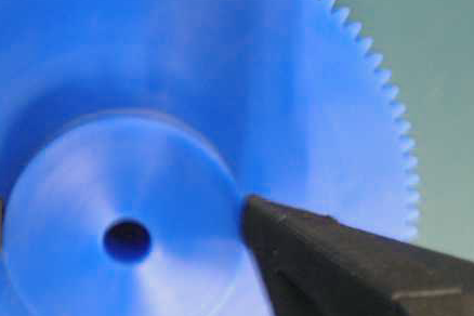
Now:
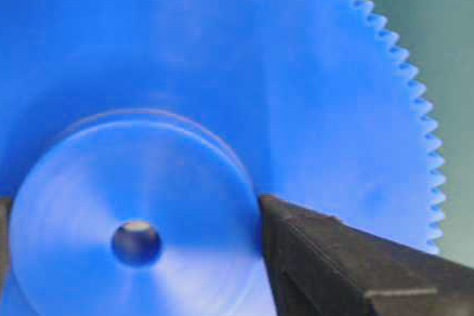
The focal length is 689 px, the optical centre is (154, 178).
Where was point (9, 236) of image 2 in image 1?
moved
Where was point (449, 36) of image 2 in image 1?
out of view
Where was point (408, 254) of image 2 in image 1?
on the gripper
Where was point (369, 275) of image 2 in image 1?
on the gripper
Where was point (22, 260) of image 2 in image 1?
moved
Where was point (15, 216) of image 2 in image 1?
moved
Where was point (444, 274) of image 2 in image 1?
on the gripper
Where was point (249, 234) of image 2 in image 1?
moved
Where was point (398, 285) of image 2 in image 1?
on the gripper
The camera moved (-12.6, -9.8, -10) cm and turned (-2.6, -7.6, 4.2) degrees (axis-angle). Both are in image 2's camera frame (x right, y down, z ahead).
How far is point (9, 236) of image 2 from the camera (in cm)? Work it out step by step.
Same point in image 1: it moved, so can't triangulate
Estimated depth ≈ 15.9 cm
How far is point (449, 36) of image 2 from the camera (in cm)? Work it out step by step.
Same point in image 1: out of view, so can't triangulate
Estimated depth ≈ 24.4 cm
